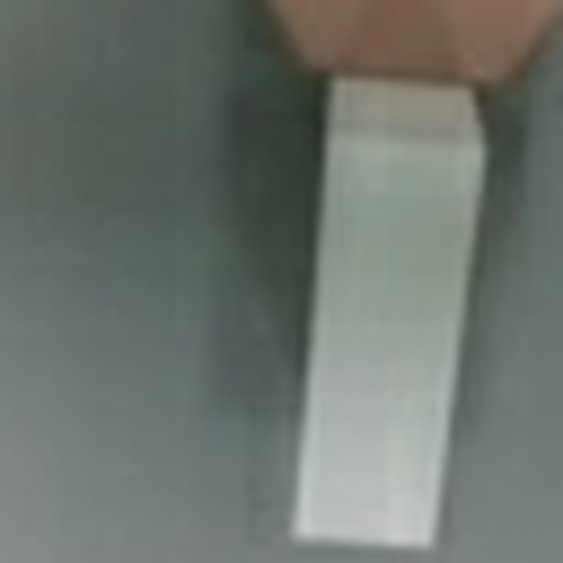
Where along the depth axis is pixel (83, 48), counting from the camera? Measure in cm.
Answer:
19.9 cm.
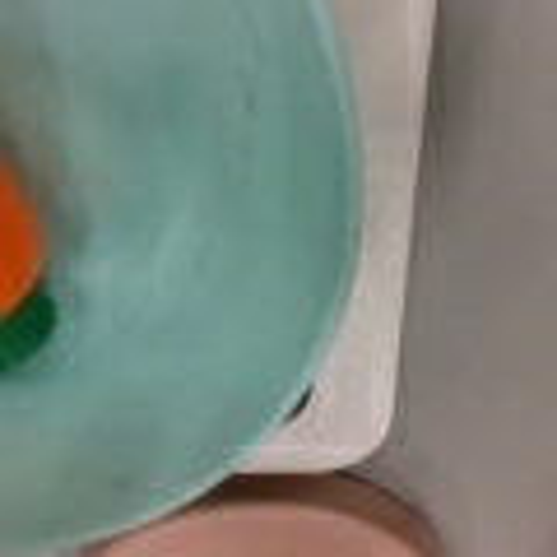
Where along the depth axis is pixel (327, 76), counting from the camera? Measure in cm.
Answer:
9.2 cm.
